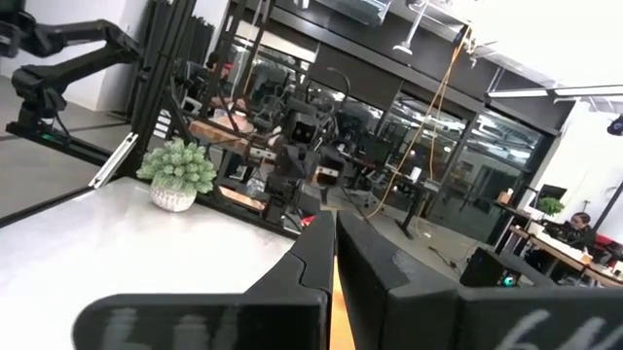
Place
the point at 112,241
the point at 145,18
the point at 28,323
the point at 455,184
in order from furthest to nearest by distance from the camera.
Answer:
the point at 455,184 > the point at 145,18 > the point at 112,241 > the point at 28,323

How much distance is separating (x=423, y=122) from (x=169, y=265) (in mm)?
4104

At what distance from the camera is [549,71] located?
12.505 feet

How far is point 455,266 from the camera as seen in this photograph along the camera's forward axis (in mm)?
3607

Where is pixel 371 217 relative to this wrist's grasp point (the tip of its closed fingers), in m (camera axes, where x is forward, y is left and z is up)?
(3.915, -0.791, -0.540)

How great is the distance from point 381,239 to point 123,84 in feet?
14.141

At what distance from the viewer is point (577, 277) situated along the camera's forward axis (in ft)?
9.457

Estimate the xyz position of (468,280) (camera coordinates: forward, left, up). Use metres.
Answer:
(3.239, -1.646, -1.100)

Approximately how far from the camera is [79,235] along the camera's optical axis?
0.474 m

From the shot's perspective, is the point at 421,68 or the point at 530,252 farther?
the point at 421,68

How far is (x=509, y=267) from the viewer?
2932 mm

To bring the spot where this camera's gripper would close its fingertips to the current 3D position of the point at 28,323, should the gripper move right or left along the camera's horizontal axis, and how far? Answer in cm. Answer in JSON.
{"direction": "left", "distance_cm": 29.2}

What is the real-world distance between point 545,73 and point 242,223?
463.3cm

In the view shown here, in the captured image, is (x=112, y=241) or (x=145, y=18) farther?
(x=145, y=18)

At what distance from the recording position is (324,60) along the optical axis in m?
3.775

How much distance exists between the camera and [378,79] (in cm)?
388.9

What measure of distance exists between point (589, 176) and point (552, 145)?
67.8 cm

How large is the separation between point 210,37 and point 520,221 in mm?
3929

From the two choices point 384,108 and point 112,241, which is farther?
point 384,108

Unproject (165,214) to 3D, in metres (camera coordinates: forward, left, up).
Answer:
(0.636, 0.283, -0.083)

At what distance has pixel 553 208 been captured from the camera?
3.158 metres

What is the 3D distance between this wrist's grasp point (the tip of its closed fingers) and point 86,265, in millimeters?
452

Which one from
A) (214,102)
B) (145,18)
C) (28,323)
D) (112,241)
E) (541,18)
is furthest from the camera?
(145,18)

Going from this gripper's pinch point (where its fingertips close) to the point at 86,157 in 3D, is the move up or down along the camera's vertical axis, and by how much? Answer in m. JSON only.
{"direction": "up", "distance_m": 0.052}

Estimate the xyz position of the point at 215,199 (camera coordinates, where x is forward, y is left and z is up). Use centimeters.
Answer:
(75.5, 21.7, -6.4)

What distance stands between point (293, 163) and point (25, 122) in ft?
2.019

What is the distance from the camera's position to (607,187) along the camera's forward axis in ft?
12.086
